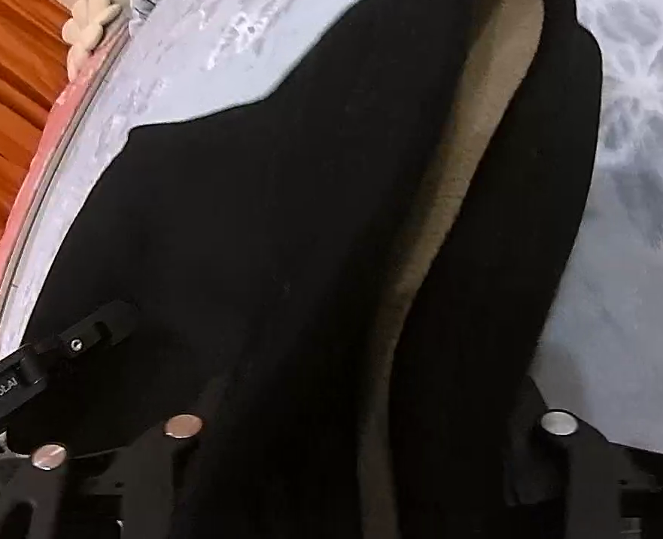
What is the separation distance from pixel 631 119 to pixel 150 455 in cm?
15.9

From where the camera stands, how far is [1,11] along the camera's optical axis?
5.972 ft

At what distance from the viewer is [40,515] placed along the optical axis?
5.6cm

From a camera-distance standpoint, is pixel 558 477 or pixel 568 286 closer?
pixel 558 477

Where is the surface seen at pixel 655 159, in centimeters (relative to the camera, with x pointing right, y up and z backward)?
(9.6, 3.0, -11.1)

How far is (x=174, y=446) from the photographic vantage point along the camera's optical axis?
0.261 ft

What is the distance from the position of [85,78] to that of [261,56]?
199.0cm

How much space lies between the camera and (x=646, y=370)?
0.10 m

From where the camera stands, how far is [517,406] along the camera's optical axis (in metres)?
0.09

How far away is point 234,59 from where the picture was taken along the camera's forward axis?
389 millimetres

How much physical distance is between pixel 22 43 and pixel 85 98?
0.86 m

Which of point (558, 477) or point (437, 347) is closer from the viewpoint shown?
point (558, 477)

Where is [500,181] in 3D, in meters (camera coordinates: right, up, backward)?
(0.039, 0.020, -0.103)

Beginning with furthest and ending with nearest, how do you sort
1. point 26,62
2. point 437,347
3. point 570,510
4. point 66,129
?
point 26,62, point 66,129, point 437,347, point 570,510

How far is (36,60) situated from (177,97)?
92.87 inches

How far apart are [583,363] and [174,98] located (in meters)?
0.48

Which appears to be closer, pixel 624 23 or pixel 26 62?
pixel 624 23

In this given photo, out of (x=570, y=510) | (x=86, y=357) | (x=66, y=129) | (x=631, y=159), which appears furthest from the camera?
(x=66, y=129)

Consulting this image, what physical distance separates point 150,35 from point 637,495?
3.441 ft

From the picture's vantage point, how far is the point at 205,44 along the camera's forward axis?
1.618 ft

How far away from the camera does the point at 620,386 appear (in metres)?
0.10

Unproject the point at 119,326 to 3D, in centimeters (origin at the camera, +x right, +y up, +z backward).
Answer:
(-10.1, -2.9, -20.6)

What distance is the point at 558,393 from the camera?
111mm
